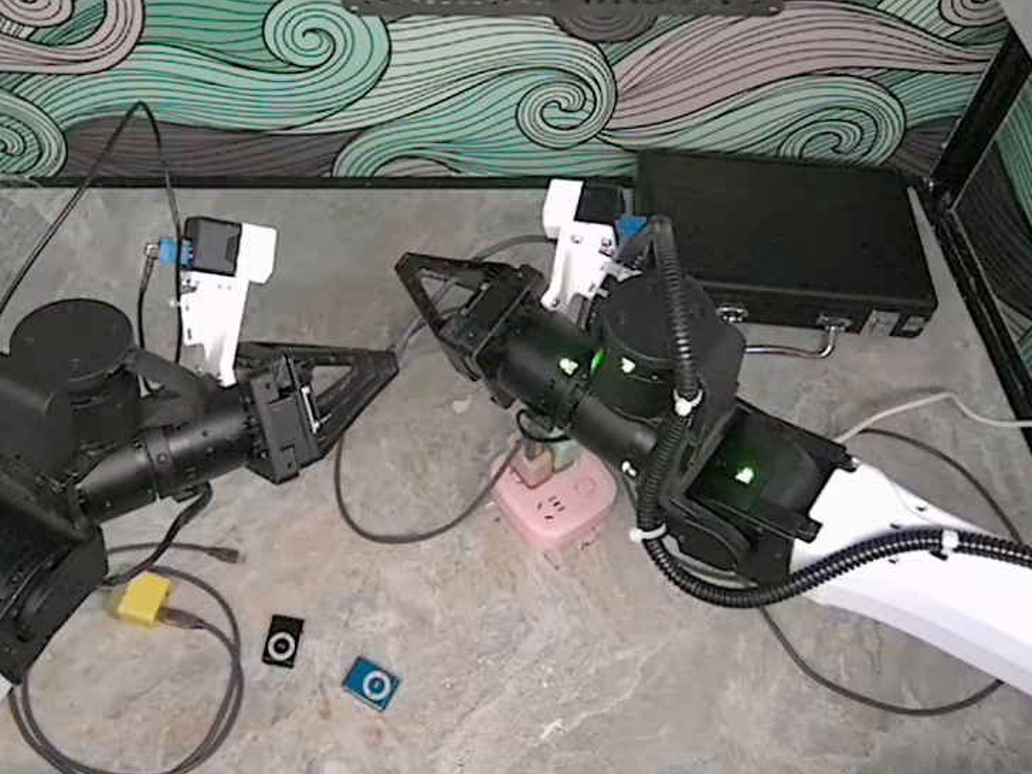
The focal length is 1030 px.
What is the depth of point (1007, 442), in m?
1.01
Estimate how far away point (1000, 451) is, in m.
1.01
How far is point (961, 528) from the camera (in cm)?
49.2
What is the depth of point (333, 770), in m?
0.82
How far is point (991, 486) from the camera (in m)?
0.98
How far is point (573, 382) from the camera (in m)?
0.58
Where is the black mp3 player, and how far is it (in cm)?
(282, 644), 87.3 cm
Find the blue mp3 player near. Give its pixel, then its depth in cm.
(370, 682), 85.2 cm
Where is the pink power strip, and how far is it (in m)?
(557, 513), 0.931 m
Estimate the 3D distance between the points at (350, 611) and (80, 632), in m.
0.23
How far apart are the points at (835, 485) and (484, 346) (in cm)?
19.6
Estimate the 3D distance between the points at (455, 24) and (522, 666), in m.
0.64
